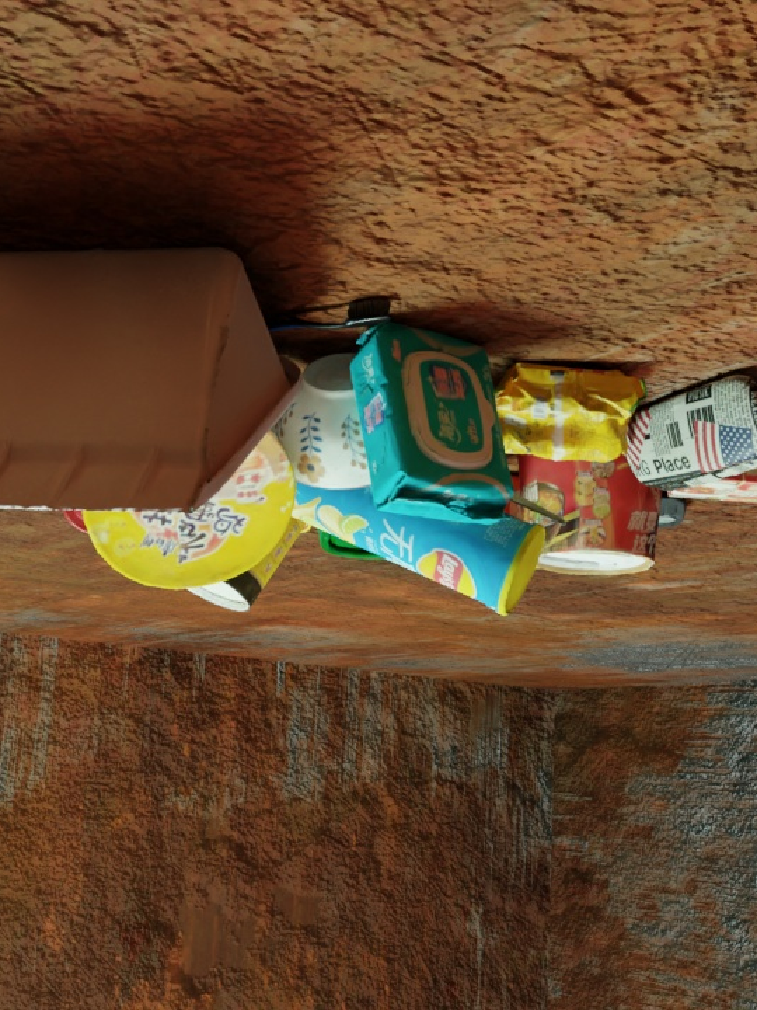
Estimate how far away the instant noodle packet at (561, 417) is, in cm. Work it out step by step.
Edge pixels: (497, 387), (642, 398)
Physical size ≈ 10.8 cm
Apparent size = √((642 − 497)² + (398 − 387)²) = 145 px
Focal length ≈ 1290 px
Distance from the camera = focal length × physical size ÷ apparent size = 1290 × 10.8 ÷ 145 = 96.1 cm
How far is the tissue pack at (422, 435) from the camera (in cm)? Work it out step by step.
Edge pixels: (412, 327), (448, 520)
Physical size ≈ 12.9 cm
Apparent size = √((448 − 412)² + (520 − 327)²) = 196 px
Distance from the camera = focal length × physical size ÷ apparent size = 1290 × 12.9 ÷ 196 = 84.9 cm
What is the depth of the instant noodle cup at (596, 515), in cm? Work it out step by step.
Edge pixels: (520, 492), (660, 492)
Physical size ≈ 11.9 cm
Apparent size = 660 − 520 = 140 px
Distance from the camera = focal length × physical size ÷ apparent size = 1290 × 11.9 ÷ 140 = 109.7 cm
